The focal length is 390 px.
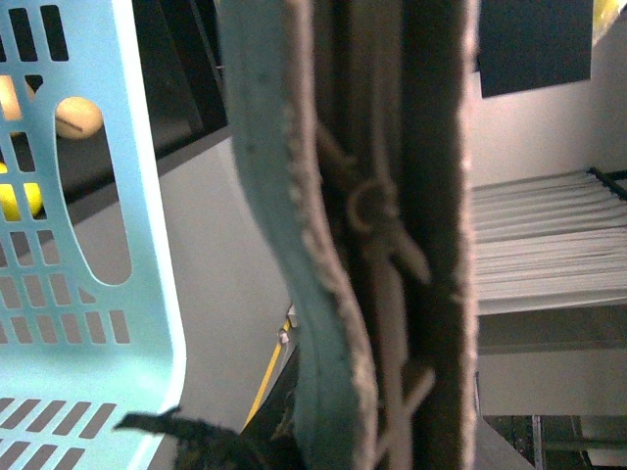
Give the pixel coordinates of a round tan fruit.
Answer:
(77, 117)

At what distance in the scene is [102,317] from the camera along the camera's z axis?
0.233 m

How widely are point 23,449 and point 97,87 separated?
0.679ft

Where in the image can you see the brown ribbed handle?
(392, 245)

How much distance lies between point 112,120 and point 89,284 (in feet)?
0.285

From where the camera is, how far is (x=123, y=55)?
0.169m

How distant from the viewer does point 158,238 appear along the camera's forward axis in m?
0.209

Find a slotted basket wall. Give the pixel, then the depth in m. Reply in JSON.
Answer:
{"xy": [147, 245], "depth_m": 0.211}

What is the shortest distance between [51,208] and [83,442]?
133 millimetres

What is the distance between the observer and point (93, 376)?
0.244m

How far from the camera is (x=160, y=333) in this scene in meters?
0.223

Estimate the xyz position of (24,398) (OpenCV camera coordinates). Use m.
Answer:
(-0.178, 0.097, 0.238)

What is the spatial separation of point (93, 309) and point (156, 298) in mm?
38

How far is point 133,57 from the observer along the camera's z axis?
0.173 m

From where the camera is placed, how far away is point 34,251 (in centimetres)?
21.3

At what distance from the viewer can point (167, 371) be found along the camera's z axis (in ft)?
0.738

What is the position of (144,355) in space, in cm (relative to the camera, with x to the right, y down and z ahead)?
(-10.0, 6.8, 23.1)
